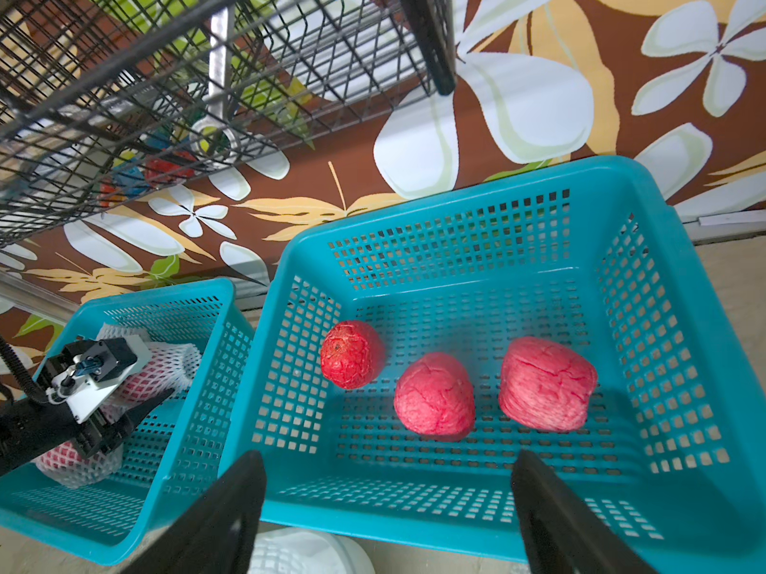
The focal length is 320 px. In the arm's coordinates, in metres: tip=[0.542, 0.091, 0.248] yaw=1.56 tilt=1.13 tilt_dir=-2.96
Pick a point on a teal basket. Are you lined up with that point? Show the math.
Teal basket: pixel (95, 521)
Spot straight below the gripper: (475, 508)
Offset right in the image ≈ -0.377 m
Offset up in the image ≈ -0.004 m
Image right, in the arm's axes = (cos(yaw), sin(yaw)) = (cos(1.56), sin(1.56)) = (0.011, 1.000)
Image up, in the arm's axes = (-sin(yaw), cos(yaw)) = (-1.000, 0.011)
Move = offset right × image right + offset up × image up = -0.377 × (0.011, 1.000) + (-0.004) × (-1.000, 0.011) = (0.000, -0.377) m
Target = tip + move = (0.542, 0.091) + (0.000, -0.377) = (0.542, -0.286) m
Distance to move = √(0.000² + (-0.377)²) = 0.377 m
Lined up (within 0.02 m)? 0.377 ≥ 0.02, so no
